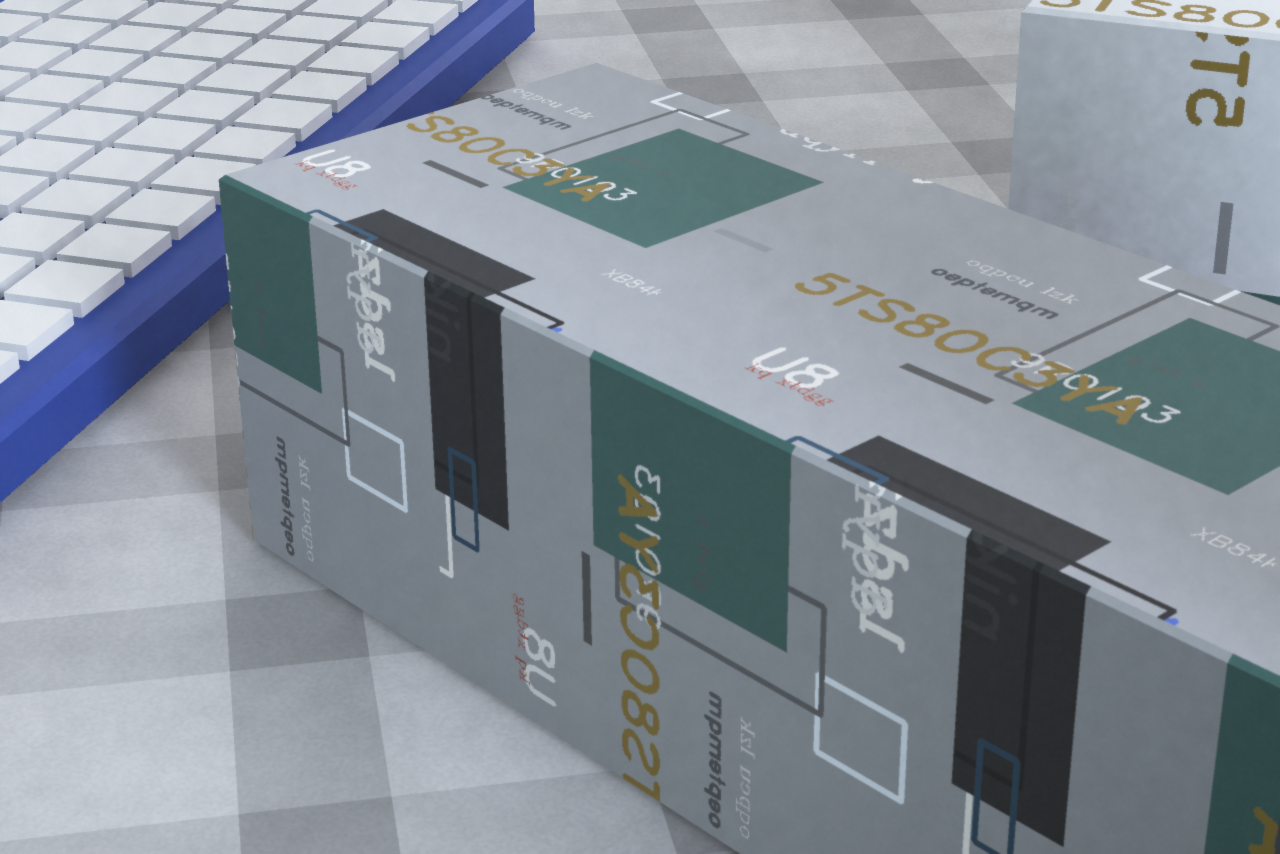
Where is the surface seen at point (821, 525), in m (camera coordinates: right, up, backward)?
(0.022, -0.012, -0.286)

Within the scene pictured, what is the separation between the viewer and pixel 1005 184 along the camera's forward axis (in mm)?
534

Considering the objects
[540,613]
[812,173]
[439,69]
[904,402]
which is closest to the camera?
[904,402]

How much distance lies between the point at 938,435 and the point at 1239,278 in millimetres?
108

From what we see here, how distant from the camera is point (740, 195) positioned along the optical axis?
35.6 centimetres

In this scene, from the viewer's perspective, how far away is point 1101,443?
28.6 cm

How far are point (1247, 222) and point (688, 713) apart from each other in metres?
0.123

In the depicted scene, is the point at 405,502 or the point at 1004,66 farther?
the point at 1004,66

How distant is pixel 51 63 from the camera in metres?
0.564

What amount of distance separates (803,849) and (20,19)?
1.197ft

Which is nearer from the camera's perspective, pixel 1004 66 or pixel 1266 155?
pixel 1266 155

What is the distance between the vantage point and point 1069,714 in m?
0.264

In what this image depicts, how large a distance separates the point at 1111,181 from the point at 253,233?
0.437 ft

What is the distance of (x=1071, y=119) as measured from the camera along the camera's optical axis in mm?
375

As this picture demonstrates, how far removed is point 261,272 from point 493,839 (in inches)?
3.81

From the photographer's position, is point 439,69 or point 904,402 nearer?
point 904,402

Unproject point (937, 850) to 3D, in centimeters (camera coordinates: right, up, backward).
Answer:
(3.6, -5.1, -28.9)

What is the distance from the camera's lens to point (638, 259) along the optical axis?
0.336 meters

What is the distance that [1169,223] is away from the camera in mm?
376

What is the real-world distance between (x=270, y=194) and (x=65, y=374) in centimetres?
8.3

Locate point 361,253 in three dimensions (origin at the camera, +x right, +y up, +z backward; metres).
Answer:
(-0.040, 0.025, -0.343)

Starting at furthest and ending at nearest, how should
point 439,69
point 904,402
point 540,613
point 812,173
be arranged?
point 439,69
point 812,173
point 540,613
point 904,402

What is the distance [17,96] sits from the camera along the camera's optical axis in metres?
0.541
